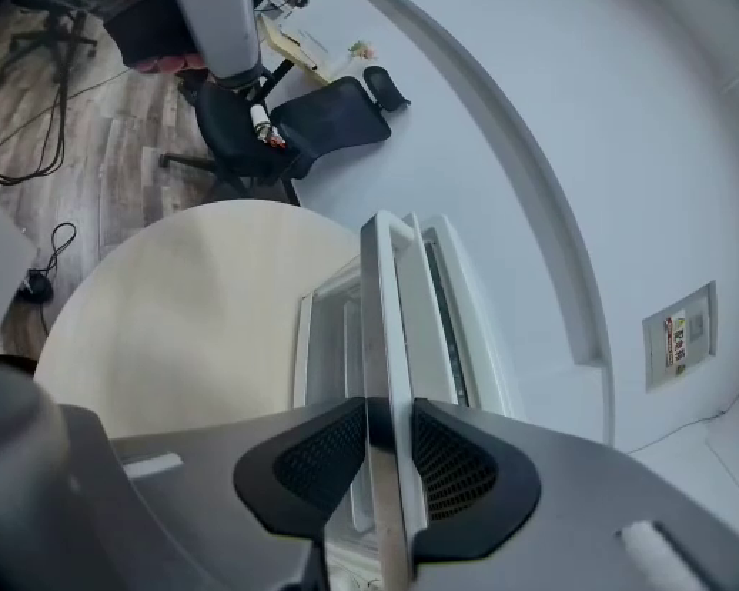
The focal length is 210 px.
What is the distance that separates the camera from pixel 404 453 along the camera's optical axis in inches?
3.81

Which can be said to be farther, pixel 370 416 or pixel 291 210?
pixel 291 210

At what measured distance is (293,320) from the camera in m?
0.348

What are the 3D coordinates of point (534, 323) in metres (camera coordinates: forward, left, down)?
(0.902, -0.826, 0.142)

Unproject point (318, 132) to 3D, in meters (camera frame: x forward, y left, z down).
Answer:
(0.986, 0.286, -0.865)

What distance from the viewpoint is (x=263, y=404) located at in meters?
0.255

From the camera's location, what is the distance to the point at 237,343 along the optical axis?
262 mm

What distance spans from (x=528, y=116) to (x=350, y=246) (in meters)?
0.958

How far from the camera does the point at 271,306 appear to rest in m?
0.325

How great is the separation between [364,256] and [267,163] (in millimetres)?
1024

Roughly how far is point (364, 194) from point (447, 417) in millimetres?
1294

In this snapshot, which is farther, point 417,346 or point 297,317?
point 297,317

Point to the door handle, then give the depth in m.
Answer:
[388,364], 0.113 m

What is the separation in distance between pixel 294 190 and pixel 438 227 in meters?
1.554

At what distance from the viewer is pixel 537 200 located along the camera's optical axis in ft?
2.595

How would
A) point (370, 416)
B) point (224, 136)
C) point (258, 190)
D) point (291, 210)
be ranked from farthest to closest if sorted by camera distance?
point (258, 190) > point (224, 136) > point (291, 210) > point (370, 416)

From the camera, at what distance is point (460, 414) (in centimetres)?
8.3

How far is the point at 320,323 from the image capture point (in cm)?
32.0
